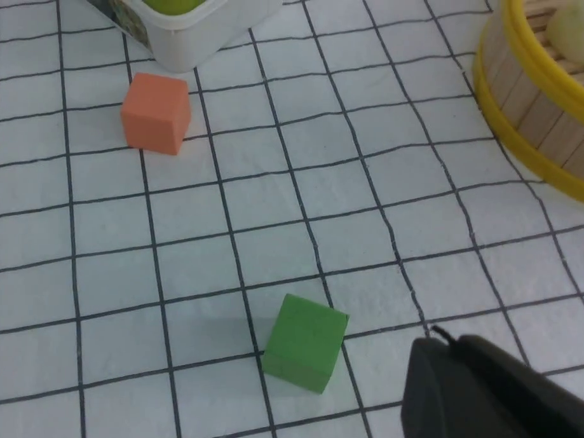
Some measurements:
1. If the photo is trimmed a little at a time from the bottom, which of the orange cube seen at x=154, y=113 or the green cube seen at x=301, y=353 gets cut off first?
the green cube
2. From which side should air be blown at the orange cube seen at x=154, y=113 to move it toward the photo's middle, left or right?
left
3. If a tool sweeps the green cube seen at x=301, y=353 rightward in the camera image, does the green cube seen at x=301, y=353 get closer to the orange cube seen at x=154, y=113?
no
